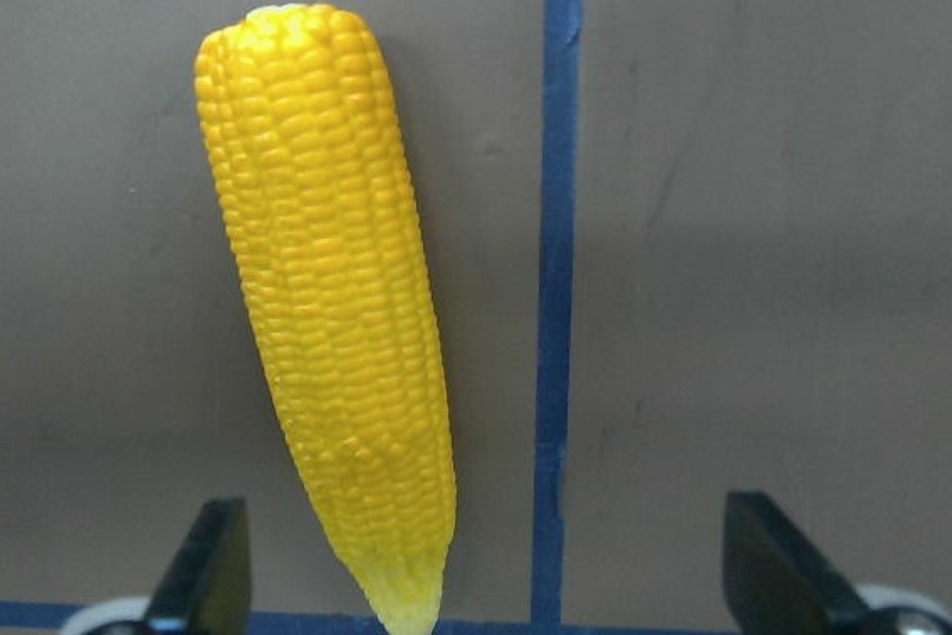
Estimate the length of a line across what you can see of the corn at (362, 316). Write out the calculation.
True span ≈ 4.7 cm
Endpoints: (255, 340), (431, 302)
Span in the image = √((431 - 255)² + (340 - 302)²) = 180 px
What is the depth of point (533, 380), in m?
0.24
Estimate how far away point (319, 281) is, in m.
0.19
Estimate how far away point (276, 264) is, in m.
0.19
